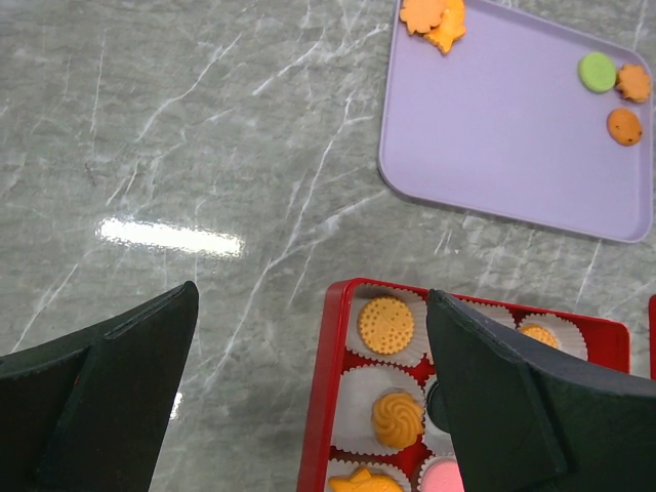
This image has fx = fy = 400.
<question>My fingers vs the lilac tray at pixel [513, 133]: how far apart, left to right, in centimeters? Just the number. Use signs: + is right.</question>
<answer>+19</answer>
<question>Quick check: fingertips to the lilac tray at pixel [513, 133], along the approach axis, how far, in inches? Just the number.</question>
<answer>10</answer>
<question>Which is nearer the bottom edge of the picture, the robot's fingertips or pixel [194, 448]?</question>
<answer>pixel [194, 448]</answer>
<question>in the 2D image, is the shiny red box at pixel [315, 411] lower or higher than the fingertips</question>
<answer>lower</answer>
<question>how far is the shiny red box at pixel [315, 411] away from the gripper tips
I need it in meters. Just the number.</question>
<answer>0.18</answer>
